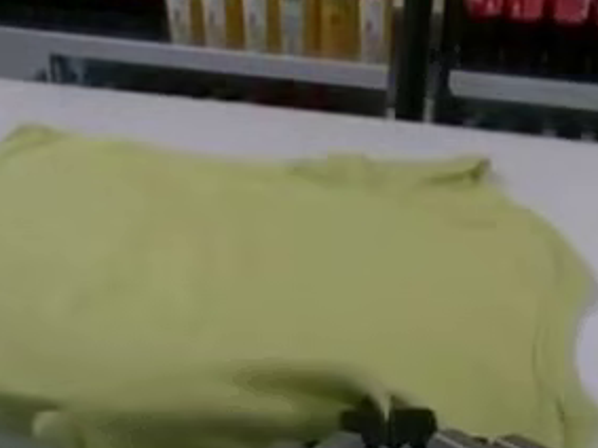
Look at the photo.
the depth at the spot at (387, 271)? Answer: Approximately 485 mm
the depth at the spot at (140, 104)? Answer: Approximately 803 mm
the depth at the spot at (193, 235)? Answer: Approximately 534 mm
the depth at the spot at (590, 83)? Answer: Approximately 1146 mm
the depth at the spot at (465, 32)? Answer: Approximately 1193 mm
